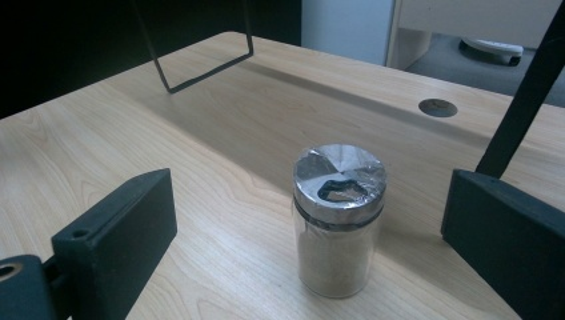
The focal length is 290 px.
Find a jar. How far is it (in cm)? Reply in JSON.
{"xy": [337, 220], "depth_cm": 19.2}
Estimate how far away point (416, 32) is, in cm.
174.6
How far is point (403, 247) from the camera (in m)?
0.286
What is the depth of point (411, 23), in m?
1.479
